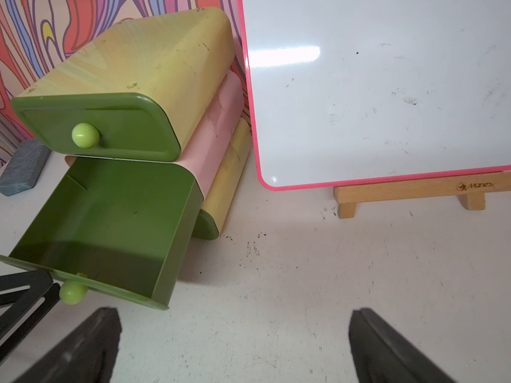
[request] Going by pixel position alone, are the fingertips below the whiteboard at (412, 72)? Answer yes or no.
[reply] Yes.
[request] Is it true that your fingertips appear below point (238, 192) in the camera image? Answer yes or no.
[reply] Yes.
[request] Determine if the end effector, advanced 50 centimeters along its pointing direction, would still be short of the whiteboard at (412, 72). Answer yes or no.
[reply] No.
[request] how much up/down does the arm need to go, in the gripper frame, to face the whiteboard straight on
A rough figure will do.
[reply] 7 centimeters up.
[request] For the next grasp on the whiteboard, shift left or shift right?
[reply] Right.
